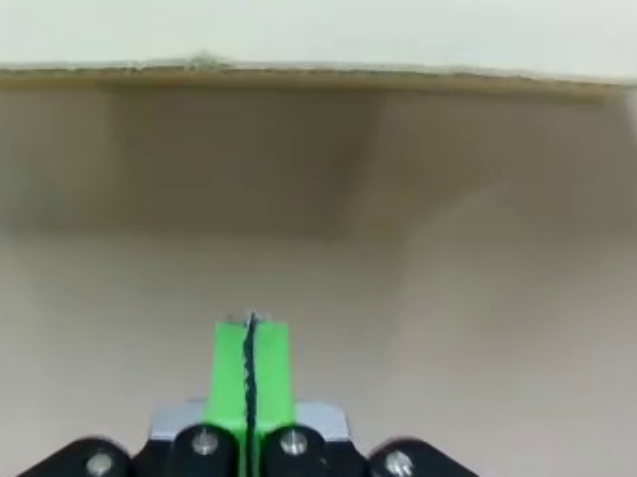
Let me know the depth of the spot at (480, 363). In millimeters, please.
About 263 mm.
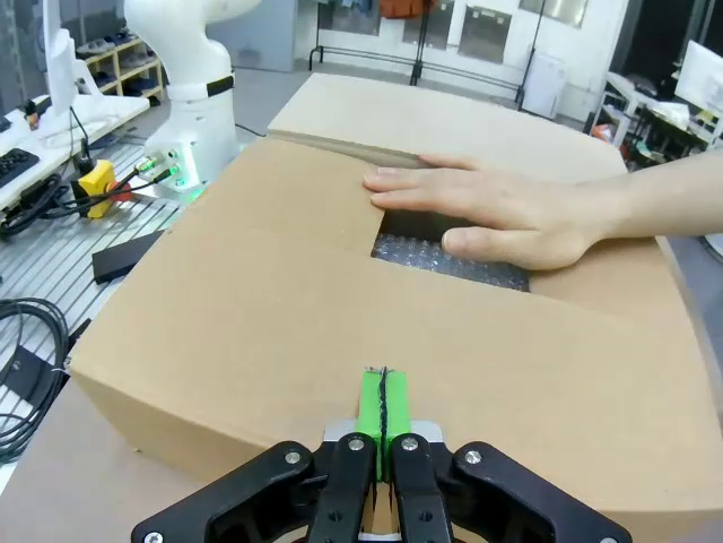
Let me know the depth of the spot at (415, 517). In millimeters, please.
About 74 mm.
